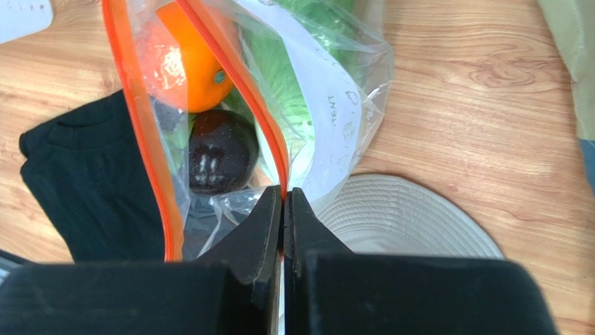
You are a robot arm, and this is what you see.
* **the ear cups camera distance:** Can't see any ear cups
